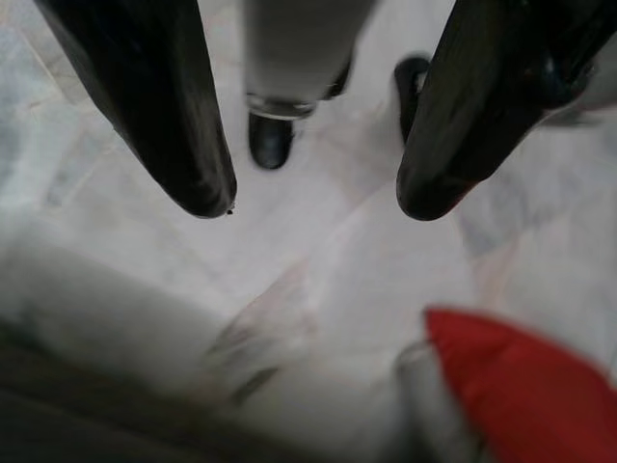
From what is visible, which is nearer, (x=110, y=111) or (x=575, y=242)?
(x=110, y=111)

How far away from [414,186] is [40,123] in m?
0.653

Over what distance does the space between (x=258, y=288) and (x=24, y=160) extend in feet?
1.311

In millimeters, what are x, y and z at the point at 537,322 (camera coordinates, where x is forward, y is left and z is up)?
(735, -440, -181)

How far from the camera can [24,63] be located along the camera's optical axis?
55.7 cm

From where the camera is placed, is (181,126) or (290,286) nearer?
(181,126)

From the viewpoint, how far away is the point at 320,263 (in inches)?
25.16

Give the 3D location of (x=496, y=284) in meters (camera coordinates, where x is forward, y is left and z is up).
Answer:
(0.697, -0.342, -0.101)

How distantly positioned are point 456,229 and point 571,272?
28.1 cm

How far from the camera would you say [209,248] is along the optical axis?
61.4 cm

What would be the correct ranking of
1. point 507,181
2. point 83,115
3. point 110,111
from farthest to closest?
point 507,181, point 83,115, point 110,111

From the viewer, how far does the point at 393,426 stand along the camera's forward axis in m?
0.730

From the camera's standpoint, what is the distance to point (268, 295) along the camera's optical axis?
2.072 feet

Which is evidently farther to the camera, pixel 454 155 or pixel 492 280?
pixel 492 280

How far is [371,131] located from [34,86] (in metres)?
0.517

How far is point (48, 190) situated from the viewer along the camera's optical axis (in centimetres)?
57.3

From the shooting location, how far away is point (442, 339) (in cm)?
64.2

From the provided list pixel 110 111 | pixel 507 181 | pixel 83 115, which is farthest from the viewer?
pixel 507 181

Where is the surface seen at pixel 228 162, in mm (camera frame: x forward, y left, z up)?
(96, 20, 17)

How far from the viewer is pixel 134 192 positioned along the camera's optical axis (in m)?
0.592

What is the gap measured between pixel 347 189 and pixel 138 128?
22.98 inches

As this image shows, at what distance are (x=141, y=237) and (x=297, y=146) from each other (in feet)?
0.940

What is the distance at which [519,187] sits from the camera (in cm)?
68.9
